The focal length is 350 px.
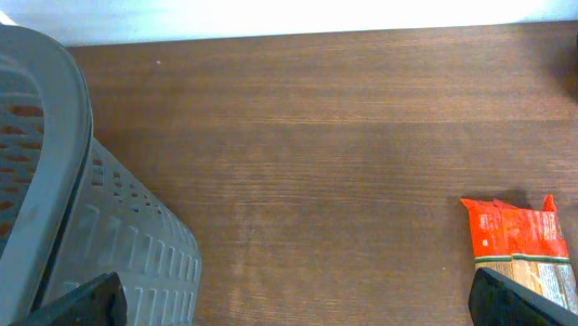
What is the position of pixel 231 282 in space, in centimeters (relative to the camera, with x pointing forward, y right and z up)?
(39.3, -6.4, -13.3)

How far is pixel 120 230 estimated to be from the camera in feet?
0.707

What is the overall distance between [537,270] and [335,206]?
8.19 inches

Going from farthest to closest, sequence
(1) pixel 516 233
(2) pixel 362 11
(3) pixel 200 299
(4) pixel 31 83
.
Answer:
(2) pixel 362 11 → (3) pixel 200 299 → (1) pixel 516 233 → (4) pixel 31 83

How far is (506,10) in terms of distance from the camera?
0.448 meters

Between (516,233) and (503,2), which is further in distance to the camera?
(503,2)

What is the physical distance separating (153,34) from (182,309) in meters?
0.408

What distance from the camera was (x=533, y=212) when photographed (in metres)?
0.349

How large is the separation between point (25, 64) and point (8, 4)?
469 millimetres

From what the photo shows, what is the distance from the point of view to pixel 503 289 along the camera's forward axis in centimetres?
8.0

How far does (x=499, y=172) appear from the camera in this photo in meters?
0.394

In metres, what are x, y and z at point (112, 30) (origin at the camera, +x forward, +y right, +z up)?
(0.543, -0.270, 0.202)

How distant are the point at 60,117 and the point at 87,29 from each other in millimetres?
476

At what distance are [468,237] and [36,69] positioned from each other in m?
0.395

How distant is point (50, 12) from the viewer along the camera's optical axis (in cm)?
51.9

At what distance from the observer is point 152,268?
261mm

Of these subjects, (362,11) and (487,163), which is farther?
(362,11)

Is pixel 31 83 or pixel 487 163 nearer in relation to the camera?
pixel 31 83

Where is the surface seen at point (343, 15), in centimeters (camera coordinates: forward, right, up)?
(48.1, 7.6, 20.2)

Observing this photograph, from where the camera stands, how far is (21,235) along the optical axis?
138 mm

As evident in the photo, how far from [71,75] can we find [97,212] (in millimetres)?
72

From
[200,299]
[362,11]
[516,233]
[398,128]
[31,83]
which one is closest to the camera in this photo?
[31,83]

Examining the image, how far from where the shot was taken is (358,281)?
373 mm
